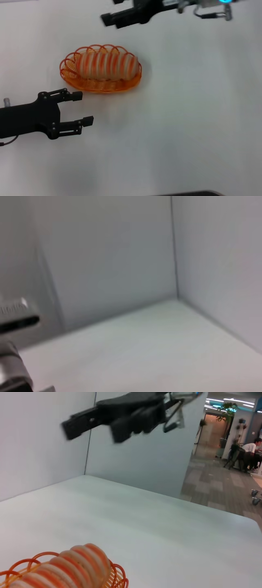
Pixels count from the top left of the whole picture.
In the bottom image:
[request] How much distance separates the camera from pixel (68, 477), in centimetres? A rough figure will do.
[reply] 79 cm.
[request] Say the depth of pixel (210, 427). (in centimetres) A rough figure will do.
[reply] 501 cm.
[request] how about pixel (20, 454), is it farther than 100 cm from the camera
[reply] No.
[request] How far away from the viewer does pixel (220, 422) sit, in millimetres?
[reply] 4969 mm.
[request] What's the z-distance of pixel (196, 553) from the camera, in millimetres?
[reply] 480 mm.
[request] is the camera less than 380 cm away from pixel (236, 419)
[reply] No.
